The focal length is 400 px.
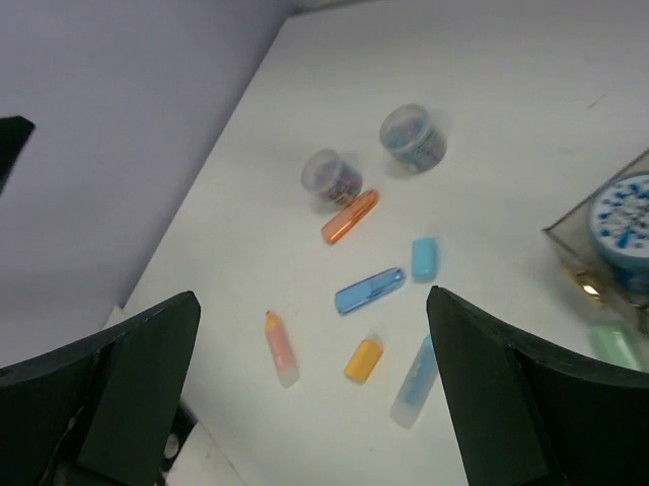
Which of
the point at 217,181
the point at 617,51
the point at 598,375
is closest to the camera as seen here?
the point at 598,375

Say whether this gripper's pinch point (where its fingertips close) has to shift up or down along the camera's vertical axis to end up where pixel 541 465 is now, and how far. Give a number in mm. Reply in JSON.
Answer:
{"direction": "down", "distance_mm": 21}

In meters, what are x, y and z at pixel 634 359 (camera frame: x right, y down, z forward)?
(0.209, 0.078, 0.269)

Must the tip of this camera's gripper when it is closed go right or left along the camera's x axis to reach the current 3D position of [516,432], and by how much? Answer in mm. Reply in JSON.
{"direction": "right", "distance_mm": 44}

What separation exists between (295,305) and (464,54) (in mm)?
378

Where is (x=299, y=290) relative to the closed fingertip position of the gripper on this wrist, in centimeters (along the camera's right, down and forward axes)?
(-2.9, 3.6, 35.7)

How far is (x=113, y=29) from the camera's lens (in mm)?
661

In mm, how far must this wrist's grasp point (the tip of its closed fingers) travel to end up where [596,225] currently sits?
218

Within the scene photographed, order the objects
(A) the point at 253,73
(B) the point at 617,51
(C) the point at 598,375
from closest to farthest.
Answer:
(C) the point at 598,375, (B) the point at 617,51, (A) the point at 253,73

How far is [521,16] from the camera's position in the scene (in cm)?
46.4

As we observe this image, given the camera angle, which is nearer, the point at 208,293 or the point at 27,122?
the point at 27,122

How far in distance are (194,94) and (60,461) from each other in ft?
2.659

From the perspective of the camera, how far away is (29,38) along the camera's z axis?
59.8cm

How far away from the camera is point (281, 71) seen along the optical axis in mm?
768

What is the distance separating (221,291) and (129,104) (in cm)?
39.0

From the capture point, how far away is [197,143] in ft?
2.659

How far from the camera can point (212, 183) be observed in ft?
2.475

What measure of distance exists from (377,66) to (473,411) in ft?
1.899

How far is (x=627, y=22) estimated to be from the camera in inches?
15.03

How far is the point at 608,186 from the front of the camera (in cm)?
26.7

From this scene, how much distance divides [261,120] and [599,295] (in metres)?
0.617

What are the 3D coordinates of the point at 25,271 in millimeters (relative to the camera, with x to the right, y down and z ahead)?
(-519, 45, 683)

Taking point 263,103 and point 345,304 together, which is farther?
point 263,103

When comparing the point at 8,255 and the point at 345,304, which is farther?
the point at 8,255

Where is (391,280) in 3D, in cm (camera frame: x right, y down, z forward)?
(6.8, 3.6, 41.8)

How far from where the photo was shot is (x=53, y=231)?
27.23 inches

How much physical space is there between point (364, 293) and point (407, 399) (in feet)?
0.386
